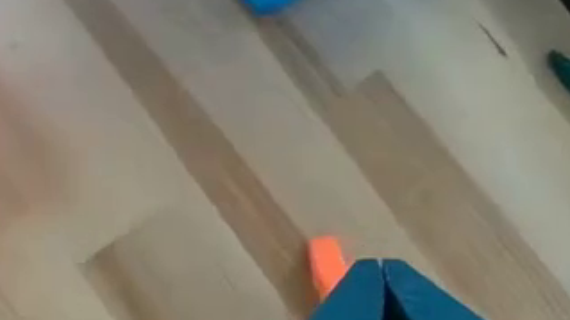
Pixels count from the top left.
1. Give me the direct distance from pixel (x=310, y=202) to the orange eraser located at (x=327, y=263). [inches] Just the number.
0.8
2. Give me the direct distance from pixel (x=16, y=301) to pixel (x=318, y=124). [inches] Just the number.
4.2
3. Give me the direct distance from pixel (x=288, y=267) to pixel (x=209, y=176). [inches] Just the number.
1.5
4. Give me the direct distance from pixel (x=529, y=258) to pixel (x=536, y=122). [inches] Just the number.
1.9
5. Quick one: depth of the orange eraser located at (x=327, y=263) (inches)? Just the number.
7.1
